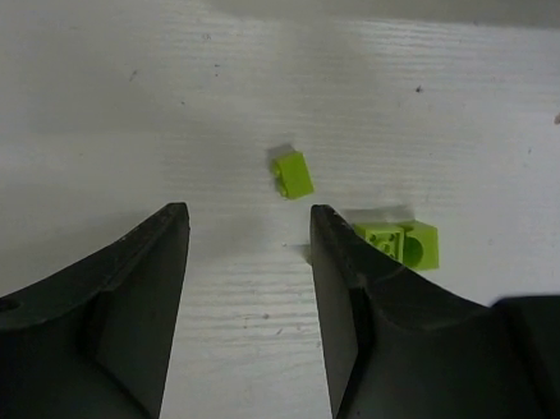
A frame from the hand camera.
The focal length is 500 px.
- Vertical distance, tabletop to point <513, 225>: 0.0 inches.
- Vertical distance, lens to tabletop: 7.1 inches.
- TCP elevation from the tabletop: 1.4 inches.
